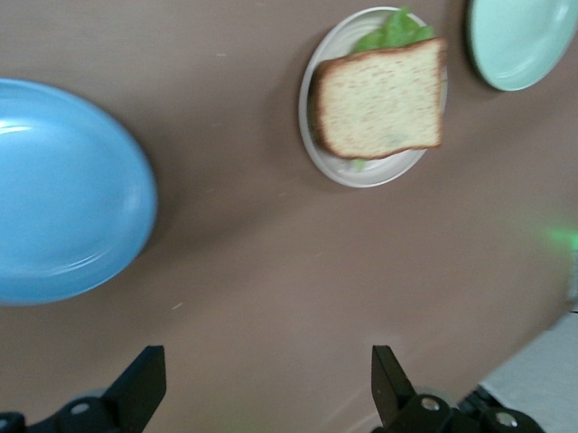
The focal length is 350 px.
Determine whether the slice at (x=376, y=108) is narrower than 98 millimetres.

no

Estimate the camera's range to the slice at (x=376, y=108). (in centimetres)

~40.0 centimetres

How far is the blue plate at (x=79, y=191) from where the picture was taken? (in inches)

~12.9 inches

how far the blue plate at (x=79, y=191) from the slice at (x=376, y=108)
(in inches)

~12.7 inches

